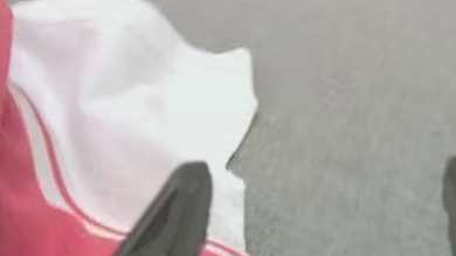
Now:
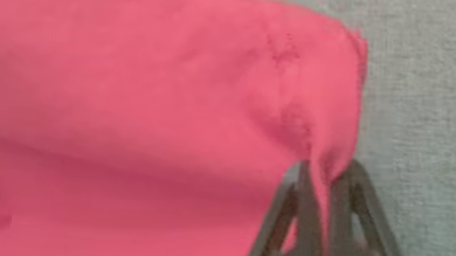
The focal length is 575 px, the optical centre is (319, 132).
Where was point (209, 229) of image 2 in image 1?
out of view
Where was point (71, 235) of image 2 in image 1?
out of view
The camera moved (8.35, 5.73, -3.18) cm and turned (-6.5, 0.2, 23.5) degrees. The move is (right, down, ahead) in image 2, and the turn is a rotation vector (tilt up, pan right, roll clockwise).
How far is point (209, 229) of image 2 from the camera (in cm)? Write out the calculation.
In image 1: out of view, so can't triangulate
Depth: about 14.0 cm
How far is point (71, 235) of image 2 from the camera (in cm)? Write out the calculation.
In image 1: out of view, so can't triangulate
Depth: about 16.0 cm
